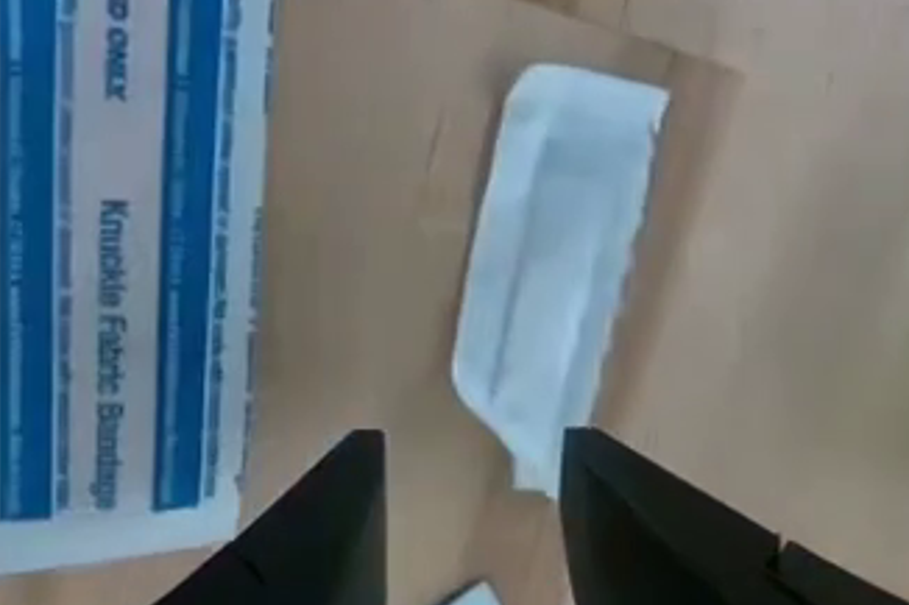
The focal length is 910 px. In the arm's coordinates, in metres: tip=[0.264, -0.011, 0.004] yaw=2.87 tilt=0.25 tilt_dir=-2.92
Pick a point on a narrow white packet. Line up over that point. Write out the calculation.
Narrow white packet: pixel (550, 255)
Where the gripper would land: (460, 438)
Gap right in the picture ~ 0.012 m
Gap up in the picture ~ 0.025 m
Picture right, in the arm's axes = (cos(yaw), sin(yaw)) = (cos(2.87), sin(2.87)) = (-0.963, 0.268)
Picture up, in the arm's axes = (-sin(yaw), cos(yaw)) = (-0.268, -0.963)
Move = gap right * picture right + gap up * picture up = 0.012 * (-0.963, 0.268) + 0.025 * (-0.268, -0.963) = (-0.018, -0.021) m
Target = tip + move = (0.264, -0.011) + (-0.018, -0.021) = (0.246, -0.032) m
Length of the move = sqrt((-0.018)**2 + (-0.021)**2) = 0.028 m
Lined up before the move (within 0.02 m)? 0.028 >= 0.02, so no
